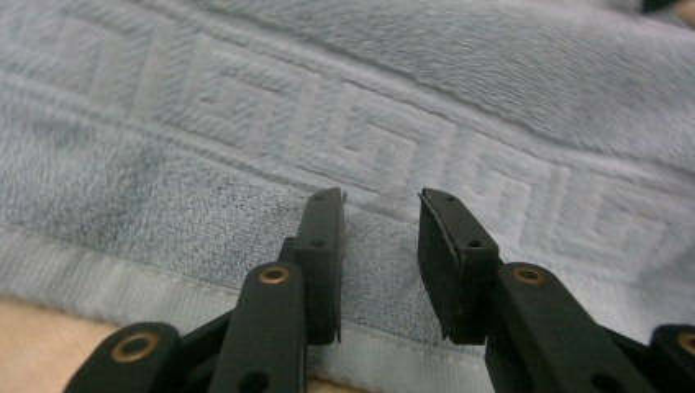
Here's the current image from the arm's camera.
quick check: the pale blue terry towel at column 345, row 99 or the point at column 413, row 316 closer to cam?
point at column 413, row 316
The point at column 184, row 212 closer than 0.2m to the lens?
yes
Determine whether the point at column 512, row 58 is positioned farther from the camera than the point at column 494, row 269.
yes
